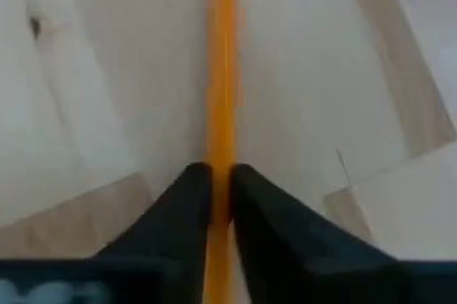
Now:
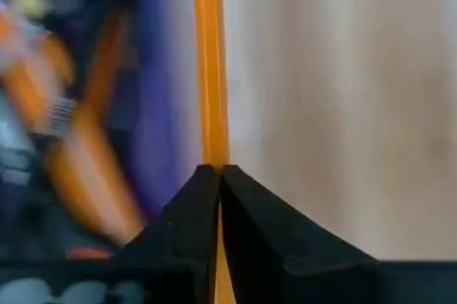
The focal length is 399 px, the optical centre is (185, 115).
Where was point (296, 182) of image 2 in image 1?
out of view
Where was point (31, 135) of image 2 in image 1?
out of view
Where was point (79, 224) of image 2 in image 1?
out of view
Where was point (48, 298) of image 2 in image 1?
on the gripper
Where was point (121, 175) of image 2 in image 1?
out of view
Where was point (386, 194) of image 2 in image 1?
out of view
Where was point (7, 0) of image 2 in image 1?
out of view
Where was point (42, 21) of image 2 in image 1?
out of view
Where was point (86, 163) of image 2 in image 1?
out of view
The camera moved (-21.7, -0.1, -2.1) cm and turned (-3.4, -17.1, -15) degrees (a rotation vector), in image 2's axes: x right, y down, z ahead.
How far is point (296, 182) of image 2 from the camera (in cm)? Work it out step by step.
In image 1: out of view, so can't triangulate
Estimated depth ≈ 17.4 cm
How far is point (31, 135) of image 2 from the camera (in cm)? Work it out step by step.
In image 1: out of view, so can't triangulate
Estimated depth ≈ 18.5 cm
